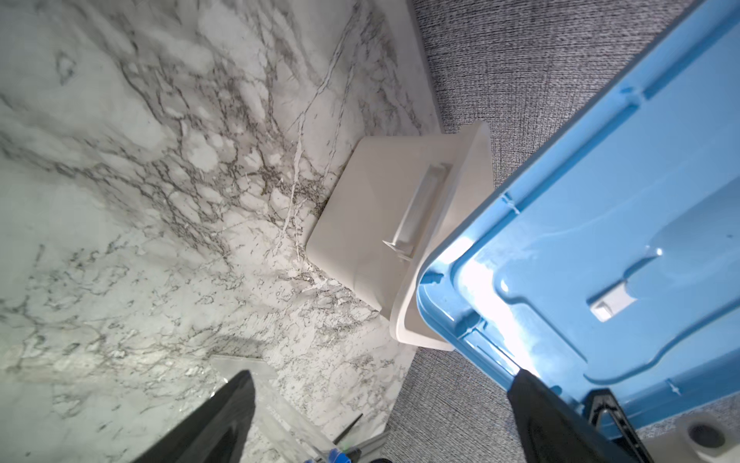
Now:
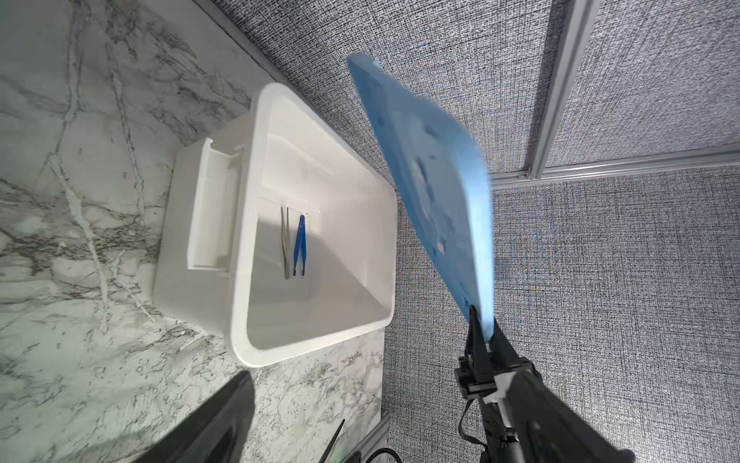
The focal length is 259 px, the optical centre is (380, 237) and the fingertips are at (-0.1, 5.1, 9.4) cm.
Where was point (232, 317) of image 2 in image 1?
[406, 294]
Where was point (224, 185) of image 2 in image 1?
[420, 184]
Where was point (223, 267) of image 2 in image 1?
[402, 251]
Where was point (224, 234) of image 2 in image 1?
[410, 225]
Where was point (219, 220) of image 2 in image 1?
[412, 212]
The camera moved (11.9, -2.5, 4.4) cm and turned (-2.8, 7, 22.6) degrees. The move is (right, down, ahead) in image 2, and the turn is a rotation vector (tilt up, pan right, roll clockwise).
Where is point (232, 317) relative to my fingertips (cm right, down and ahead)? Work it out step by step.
Same point in image 1: (406, 294)
Lens distortion: small
Without the rotation = (406, 294) rotated by (2.8, -7, -22.6) degrees = (392, 273)
Shift in x = 392 − 232 = 160 px
Pixels from centre = 392 − 380 = 12 px
Depth = (focal length × move right − pixels from centre × move ahead) ÷ shift = (259 × 11.9 − 12 × 4.4) ÷ 160 = (3082.1 − 52.8) ÷ 160 = 3029.3 ÷ 160 = 18.9 cm
Right of the camera ≈ -10.9 cm
Down from the camera ≈ 5.5 cm
Offset = (right, down, depth) − fingertips = (-10.9, 5.5, 18.9) − (-0.1, 5.1, 9.4) = (-10.8, 0.4, 9.5) cm
Between the fingers? no
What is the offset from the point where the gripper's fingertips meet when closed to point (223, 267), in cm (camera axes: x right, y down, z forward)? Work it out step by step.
Same point in image 1: (402, 251)
Lens distortion: small
Without the rotation = (402, 251) rotated by (2.8, -7, -22.6) degrees = (372, 235)
Shift in x = 372 − 223 = 149 px
Pixels from centre = 372 − 380 = -8 px
Depth = (focal length × move right − pixels from centre × move ahead) ÷ shift = (259 × 11.9 − (-8) × 4.4) ÷ 149 = (3082.1 − (-35.2)) ÷ 149 = 3117.3 ÷ 149 = 20.9 cm
Right of the camera = (x − centre x) × depth ÷ focal length = (223 − 380) × 20.9 ÷ 259 = -12.7 cm
Down from the camera = (y − centre y) × depth ÷ focal length = (267 − 237) × 20.9 ÷ 259 = 2.4 cm
Offset = (right, down, depth) − fingertips = (-12.7, 2.4, 20.9) − (-0.1, 5.1, 9.4) = (-12.6, -2.7, 11.5) cm
Between the fingers? no
